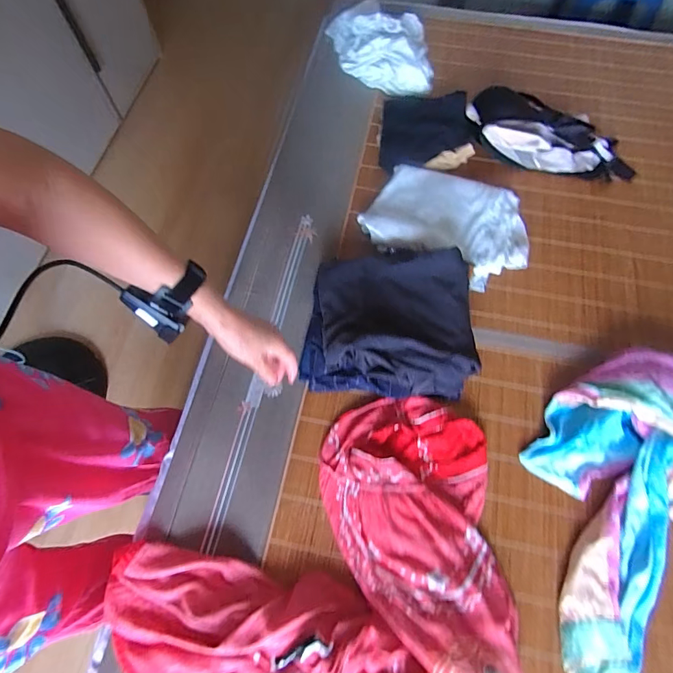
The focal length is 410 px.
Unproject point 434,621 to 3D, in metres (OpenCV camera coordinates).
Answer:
(0.120, 0.349, 0.508)

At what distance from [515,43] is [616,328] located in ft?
2.454

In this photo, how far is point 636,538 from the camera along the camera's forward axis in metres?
0.568

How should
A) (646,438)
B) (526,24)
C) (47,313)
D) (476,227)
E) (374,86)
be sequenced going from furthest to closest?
1. (47,313)
2. (526,24)
3. (374,86)
4. (476,227)
5. (646,438)

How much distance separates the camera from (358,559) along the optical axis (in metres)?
0.552

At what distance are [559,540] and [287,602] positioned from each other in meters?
0.382

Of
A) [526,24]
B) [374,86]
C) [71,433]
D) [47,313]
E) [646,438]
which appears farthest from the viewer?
[47,313]

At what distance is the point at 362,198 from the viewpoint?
844 millimetres

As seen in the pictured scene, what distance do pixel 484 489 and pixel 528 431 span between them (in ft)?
0.387

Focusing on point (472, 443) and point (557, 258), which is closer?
point (472, 443)

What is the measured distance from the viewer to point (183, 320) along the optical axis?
471 millimetres

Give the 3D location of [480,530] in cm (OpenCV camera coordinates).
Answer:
(20.6, 27.7, 59.3)

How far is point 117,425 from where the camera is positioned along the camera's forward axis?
60.4 centimetres

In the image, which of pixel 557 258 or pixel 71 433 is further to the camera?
pixel 557 258

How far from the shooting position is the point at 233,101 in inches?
77.13

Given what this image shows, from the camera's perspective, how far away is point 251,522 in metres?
0.590

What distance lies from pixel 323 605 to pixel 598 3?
207.7cm

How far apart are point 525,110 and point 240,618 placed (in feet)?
3.281

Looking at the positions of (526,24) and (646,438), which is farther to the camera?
(526,24)

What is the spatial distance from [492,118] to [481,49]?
1.035ft

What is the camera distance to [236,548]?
57.4 cm

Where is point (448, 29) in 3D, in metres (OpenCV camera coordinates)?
(0.282, -0.773, 1.045)

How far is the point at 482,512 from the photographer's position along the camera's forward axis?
23.38 inches
